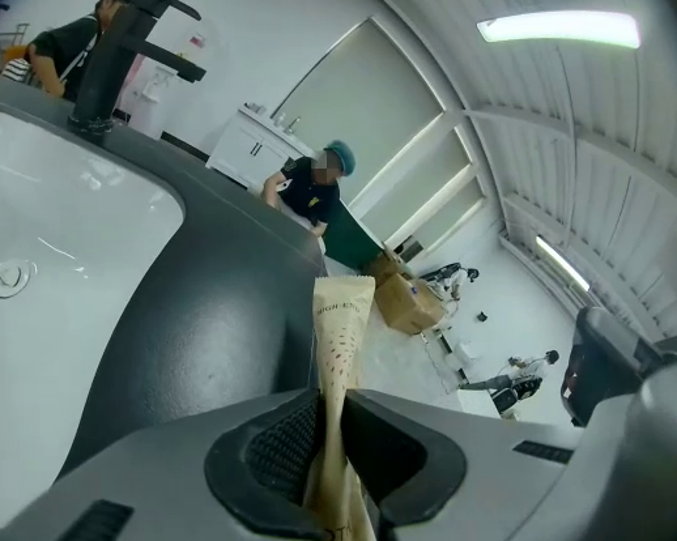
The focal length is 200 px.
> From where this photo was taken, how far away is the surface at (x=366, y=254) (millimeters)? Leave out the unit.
2727
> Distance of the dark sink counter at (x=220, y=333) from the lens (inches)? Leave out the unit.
5.1
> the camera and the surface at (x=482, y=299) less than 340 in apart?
Yep.
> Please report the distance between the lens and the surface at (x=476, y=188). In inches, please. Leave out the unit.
124.0
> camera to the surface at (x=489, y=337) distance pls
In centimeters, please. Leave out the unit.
333.9
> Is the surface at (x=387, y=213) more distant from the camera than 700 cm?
Nope.
